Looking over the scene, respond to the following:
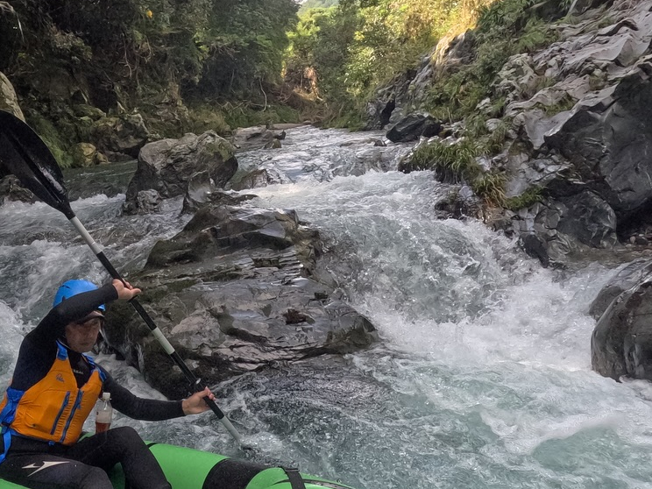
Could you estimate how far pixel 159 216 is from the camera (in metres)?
8.62

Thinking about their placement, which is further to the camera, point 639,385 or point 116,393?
point 639,385

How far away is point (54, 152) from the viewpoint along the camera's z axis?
13075 mm

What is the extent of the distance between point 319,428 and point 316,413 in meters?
0.19

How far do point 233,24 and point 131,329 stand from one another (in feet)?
70.7

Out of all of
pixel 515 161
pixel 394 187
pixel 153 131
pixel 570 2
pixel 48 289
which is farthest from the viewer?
pixel 153 131

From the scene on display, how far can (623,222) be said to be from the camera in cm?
666

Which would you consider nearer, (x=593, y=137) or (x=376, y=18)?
(x=593, y=137)

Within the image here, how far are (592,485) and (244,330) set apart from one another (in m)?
2.63

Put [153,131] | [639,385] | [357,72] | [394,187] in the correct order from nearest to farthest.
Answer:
1. [639,385]
2. [394,187]
3. [153,131]
4. [357,72]

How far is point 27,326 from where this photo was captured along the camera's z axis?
17.5 ft

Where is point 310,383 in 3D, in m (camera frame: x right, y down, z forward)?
(-0.14, 1.09, 4.33)

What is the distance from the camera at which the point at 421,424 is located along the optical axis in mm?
3846

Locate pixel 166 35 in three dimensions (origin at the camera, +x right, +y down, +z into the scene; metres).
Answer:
(-5.56, -7.01, 19.31)

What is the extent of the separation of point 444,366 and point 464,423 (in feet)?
3.04

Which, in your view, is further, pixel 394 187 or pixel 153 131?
pixel 153 131

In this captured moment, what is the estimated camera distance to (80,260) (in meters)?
6.66

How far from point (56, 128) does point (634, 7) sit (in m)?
12.2

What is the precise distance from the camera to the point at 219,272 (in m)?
5.49

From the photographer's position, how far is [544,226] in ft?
21.8

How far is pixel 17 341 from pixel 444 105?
1020 cm

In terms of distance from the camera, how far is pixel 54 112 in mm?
14292

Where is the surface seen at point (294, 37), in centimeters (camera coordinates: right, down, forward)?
(-197, -1055, 3095)
